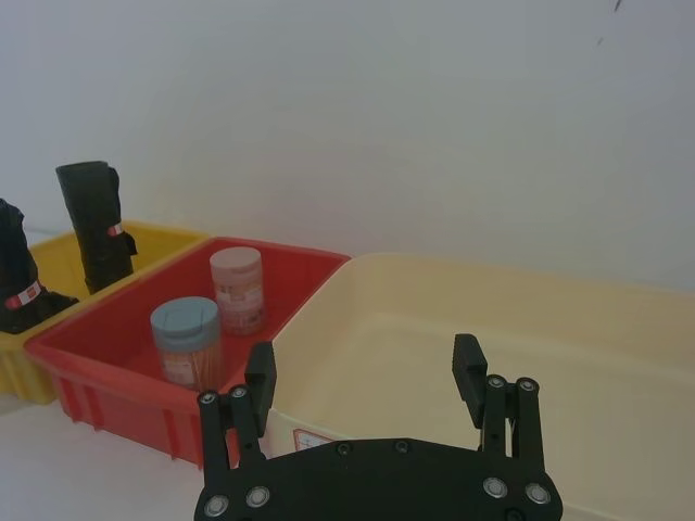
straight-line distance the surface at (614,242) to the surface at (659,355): 11.5 centimetres
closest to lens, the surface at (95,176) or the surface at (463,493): the surface at (463,493)
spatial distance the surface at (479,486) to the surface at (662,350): 38.2 centimetres
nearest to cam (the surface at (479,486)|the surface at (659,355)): the surface at (479,486)
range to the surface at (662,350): 38.6 centimetres
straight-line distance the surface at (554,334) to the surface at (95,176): 48.2 centimetres
